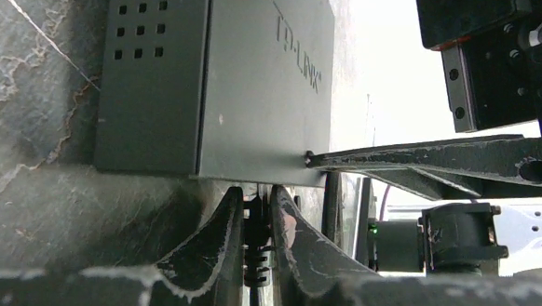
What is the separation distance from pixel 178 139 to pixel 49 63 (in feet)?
0.114

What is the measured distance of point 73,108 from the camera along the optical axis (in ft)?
0.300

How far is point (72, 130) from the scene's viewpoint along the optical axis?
0.091 meters

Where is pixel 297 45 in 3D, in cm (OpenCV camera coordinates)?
(1.0, -4.0, 14.8)

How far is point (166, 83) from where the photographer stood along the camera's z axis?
0.268ft

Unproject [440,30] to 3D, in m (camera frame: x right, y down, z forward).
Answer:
(0.086, -0.062, 0.202)

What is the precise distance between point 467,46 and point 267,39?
5.27 inches

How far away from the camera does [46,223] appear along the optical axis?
0.274ft

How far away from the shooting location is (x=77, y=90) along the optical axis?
9.3 centimetres

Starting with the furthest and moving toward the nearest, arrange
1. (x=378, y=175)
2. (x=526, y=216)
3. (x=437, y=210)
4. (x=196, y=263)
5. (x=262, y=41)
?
(x=437, y=210) → (x=526, y=216) → (x=378, y=175) → (x=262, y=41) → (x=196, y=263)

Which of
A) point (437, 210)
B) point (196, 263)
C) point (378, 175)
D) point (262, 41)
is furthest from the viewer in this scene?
point (437, 210)

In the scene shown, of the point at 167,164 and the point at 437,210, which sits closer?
the point at 167,164

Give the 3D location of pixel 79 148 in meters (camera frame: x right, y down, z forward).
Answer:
(-0.045, -0.001, 0.093)

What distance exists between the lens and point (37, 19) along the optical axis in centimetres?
8.3

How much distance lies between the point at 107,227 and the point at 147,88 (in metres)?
0.039

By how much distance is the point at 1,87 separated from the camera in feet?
0.246

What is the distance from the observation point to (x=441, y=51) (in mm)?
211

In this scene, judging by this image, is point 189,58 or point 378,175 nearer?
point 189,58

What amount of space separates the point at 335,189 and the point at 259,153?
0.819ft

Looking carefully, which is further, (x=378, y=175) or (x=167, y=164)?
(x=378, y=175)

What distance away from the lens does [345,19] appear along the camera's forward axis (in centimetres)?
50.1

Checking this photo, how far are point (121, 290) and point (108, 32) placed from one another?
7.1 centimetres

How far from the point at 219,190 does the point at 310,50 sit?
7.0 centimetres
